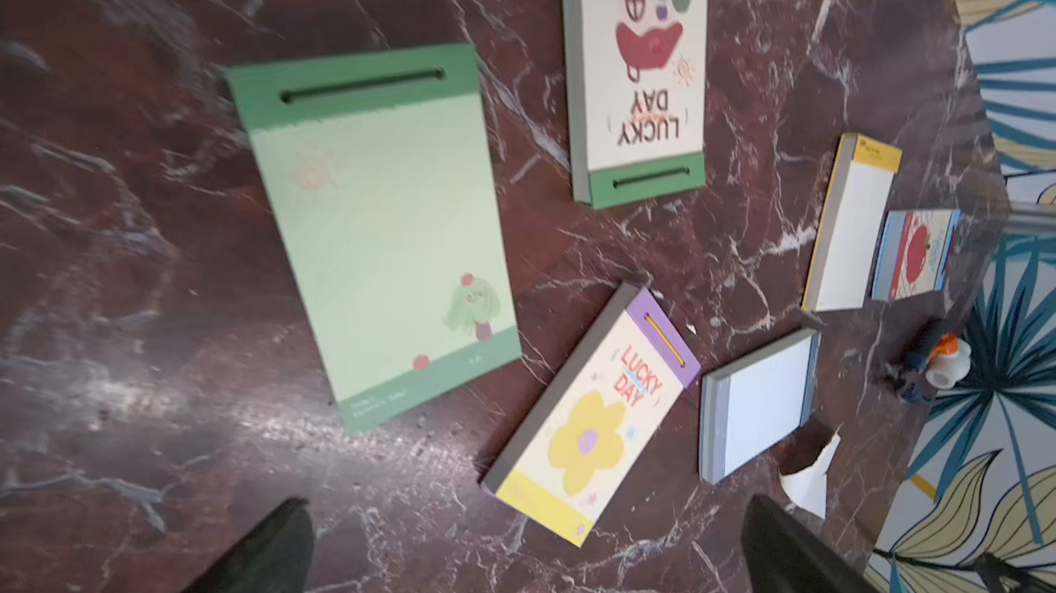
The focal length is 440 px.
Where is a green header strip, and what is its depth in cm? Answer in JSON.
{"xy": [285, 92], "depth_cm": 15.2}
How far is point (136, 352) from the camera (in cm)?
16.0
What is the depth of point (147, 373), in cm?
16.3
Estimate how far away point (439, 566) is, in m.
0.25
